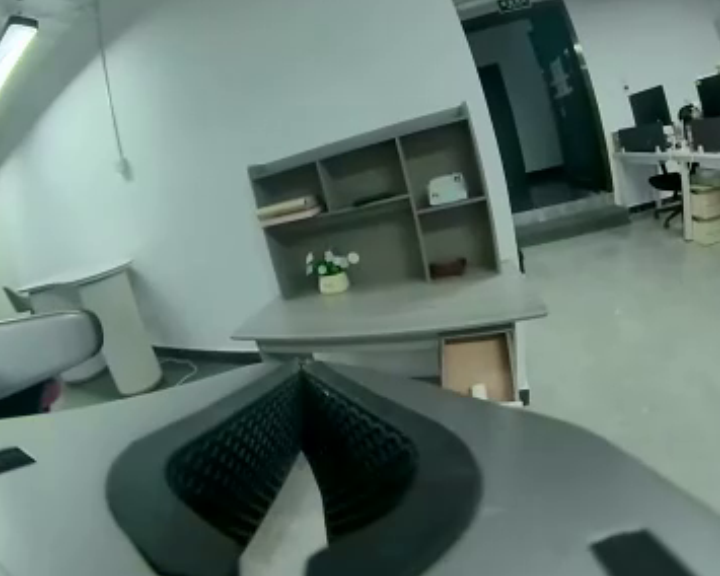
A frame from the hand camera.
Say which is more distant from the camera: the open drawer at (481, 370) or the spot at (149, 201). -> The spot at (149, 201).
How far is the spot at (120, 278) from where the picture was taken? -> The spot at (120, 278) sits about 4.5 feet away.
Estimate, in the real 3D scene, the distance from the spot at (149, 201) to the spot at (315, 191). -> Around 3.4 feet.
